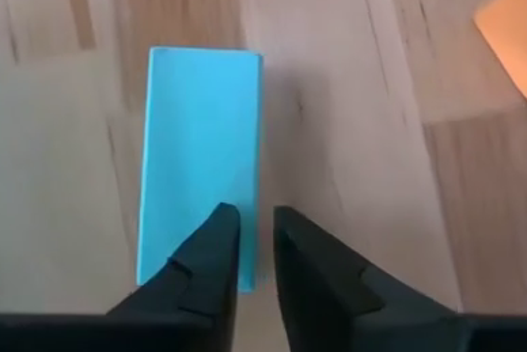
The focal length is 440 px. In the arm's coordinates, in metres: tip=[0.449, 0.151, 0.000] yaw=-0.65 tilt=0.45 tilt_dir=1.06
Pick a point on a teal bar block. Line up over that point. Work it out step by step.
Teal bar block: pixel (198, 155)
Where the gripper would land: (261, 225)
Offset right in the image: about -0.013 m
Offset up in the image: about 0.018 m
Image right, in the arm's axes = (cos(yaw), sin(yaw)) = (cos(-0.65), sin(-0.65)) = (0.796, -0.605)
Image up, in the arm's axes = (-sin(yaw), cos(yaw)) = (0.605, 0.796)
Move = offset right * image right + offset up * image up = -0.013 * (0.796, -0.605) + 0.018 * (0.605, 0.796) = (0.001, 0.022) m
Target = tip + move = (0.449, 0.151) + (0.001, 0.022) = (0.450, 0.173) m
Distance to move = sqrt(0.001^2 + 0.022^2) = 0.022 m
Lined up before moving (within 0.02 m)? 0.022 >= 0.02, so no
